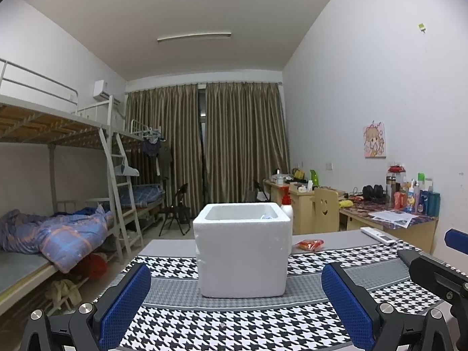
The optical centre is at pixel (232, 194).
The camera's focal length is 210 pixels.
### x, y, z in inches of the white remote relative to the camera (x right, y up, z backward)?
(19.9, -4.6, -23.1)

